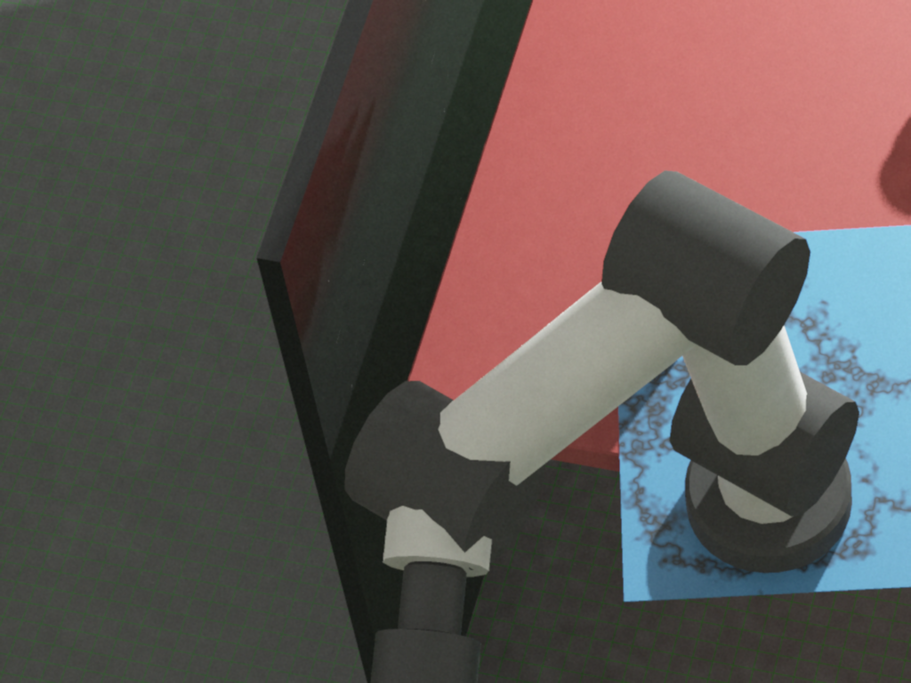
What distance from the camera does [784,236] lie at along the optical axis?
261.6 centimetres

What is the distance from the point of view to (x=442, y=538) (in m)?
2.720

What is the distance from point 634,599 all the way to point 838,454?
0.207 m

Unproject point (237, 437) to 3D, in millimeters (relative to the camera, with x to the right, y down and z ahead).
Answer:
(-236, 104, 3999)

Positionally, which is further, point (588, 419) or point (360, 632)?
point (360, 632)

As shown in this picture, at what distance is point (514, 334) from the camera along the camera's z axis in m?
3.144

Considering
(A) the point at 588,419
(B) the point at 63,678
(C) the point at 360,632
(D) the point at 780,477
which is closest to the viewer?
(A) the point at 588,419

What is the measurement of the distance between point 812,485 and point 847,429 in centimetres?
5.2

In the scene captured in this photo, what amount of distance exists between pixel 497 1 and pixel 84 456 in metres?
0.807

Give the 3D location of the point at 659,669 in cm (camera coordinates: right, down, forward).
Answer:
(20.9, 33.6, 379.4)

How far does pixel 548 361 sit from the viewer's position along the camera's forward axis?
2681mm

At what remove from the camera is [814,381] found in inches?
114.70

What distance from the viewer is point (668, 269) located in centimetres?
261.7

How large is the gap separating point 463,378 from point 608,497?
812 mm

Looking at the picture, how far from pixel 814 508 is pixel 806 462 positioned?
0.379 ft

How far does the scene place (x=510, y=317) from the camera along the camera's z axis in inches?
124.19

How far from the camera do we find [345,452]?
323.4 centimetres

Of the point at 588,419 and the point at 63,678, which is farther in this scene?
the point at 63,678

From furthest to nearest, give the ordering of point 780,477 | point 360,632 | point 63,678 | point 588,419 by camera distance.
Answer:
point 63,678 > point 360,632 > point 780,477 > point 588,419

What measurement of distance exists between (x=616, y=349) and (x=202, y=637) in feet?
4.286

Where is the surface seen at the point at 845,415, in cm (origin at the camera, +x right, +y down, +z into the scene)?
(30.5, 5.8, 290.1)

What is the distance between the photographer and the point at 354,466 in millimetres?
2751

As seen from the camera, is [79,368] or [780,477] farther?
[79,368]
